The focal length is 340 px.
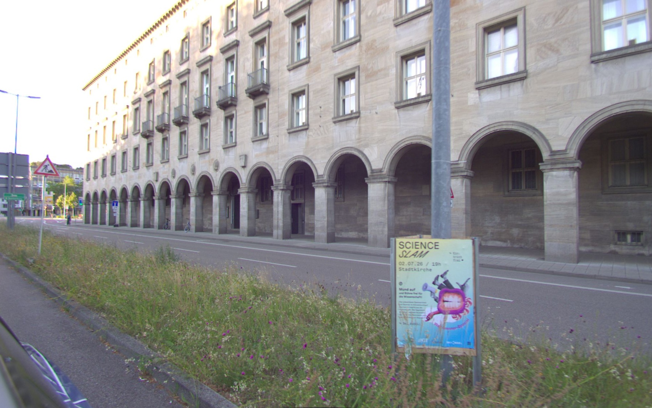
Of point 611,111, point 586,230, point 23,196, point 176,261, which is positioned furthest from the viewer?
point 23,196

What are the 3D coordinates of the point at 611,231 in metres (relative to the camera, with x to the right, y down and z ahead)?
(11.39, 1.07, 13.28)

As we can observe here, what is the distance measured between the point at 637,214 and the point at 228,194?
23.5 m

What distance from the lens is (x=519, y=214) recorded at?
15.3 metres

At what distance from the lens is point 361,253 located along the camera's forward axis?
14.8m

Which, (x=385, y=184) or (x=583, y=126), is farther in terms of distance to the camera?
(x=385, y=184)

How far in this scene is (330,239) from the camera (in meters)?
18.7

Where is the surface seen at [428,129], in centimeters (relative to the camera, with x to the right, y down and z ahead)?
(467, -309, 1473)

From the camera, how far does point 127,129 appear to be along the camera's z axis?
39188 mm

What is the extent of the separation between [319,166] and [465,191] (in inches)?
318

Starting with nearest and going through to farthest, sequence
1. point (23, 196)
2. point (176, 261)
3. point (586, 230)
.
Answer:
point (176, 261) < point (586, 230) < point (23, 196)

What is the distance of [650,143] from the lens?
12589mm

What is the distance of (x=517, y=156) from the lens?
15639mm

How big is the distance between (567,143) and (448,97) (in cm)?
1131

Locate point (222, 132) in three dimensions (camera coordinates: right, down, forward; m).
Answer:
(-7.42, -5.19, 25.62)

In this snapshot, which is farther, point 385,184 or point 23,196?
point 23,196

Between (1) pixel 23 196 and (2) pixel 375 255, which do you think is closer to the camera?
(2) pixel 375 255

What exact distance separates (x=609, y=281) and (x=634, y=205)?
608 cm

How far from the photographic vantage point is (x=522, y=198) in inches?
603

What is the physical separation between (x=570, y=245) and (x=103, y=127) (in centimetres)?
5180

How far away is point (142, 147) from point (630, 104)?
3839cm

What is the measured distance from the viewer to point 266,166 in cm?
2205

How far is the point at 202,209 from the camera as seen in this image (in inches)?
1131
